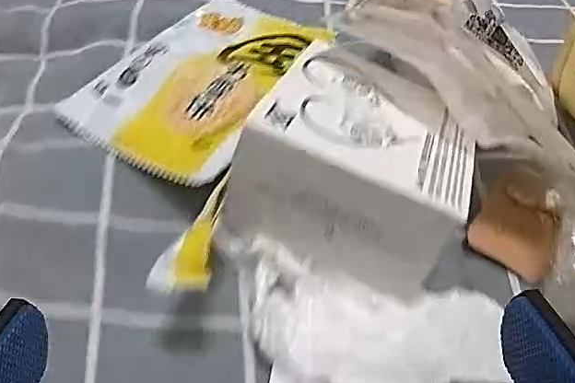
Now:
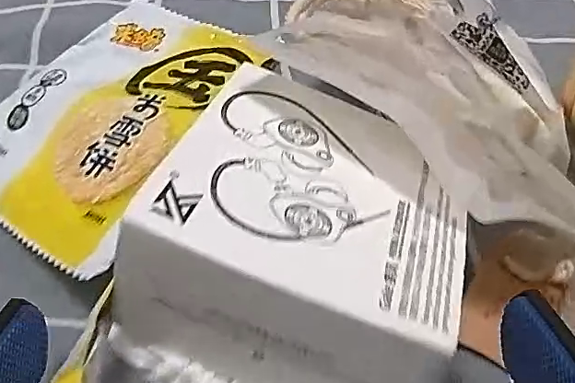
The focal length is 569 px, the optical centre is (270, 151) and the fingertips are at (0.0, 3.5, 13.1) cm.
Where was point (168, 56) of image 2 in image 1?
[247, 39]
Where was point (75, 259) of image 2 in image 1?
[187, 172]
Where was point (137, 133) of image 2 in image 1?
[230, 89]
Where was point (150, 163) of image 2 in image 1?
[243, 109]
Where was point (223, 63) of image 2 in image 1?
[292, 45]
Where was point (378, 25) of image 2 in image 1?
[413, 13]
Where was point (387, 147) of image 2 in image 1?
[418, 99]
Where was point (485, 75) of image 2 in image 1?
[491, 55]
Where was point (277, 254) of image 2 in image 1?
[348, 152]
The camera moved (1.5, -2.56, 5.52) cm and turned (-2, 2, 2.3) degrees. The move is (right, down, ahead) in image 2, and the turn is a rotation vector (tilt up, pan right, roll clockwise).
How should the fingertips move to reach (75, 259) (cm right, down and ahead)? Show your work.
In image 1: (187, 172)
Lens distortion: significant, but it mostly cancels in the depth
Corrected for the turn = (187, 172) rotated by (2, -2, -2.3) degrees = (167, 156)
Parallax in y = 156 - 259 = -103 px
Pixels from centre = 156 - 151 = 5 px
Depth = (focal length * move down - pixels from centre * move ahead) / parallax = (569 * (-2.56) - 5 * 5.52) / (-103) = (-1456.64 - 27.6) / (-103) = -1484.24 / (-103) = 14.4 cm
Right of the camera ~ -5.3 cm
Down from the camera ~ 2.9 cm
Offset = (right, down, depth) - fingertips = (-5.3, 2.9, 14.4) - (0.0, 3.5, 13.1) = (-5.3, -0.6, 1.3) cm
Between the fingers? no
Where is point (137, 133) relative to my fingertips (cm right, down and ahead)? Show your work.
In image 1: (230, 89)
Lens distortion: small
Corrected for the turn = (230, 89) rotated by (2, -2, -2.3) degrees = (207, 71)
Parallax in x = 207 - 137 = 70 px
Pixels from centre = 207 - 270 = -63 px
Depth = (focal length * move right - pixels from centre * move ahead) / parallax = (569 * 1.5 - (-63) * 5.52) / 70 = (853.5 - (-347.76)) / 70 = 1201.26 / 70 = 17.2 cm
Right of the camera = (x - centre x) * depth / focal length = (137 - 270) * 17.2 / 569 = -4.0 cm
Down from the camera = (y - centre y) * depth / focal length = (133 - 151) * 17.2 / 569 = -0.5 cm
Offset = (right, down, depth) - fingertips = (-4.0, -0.5, 17.2) - (0.0, 3.5, 13.1) = (-4.0, -4.0, 4.1) cm
Between the fingers? no
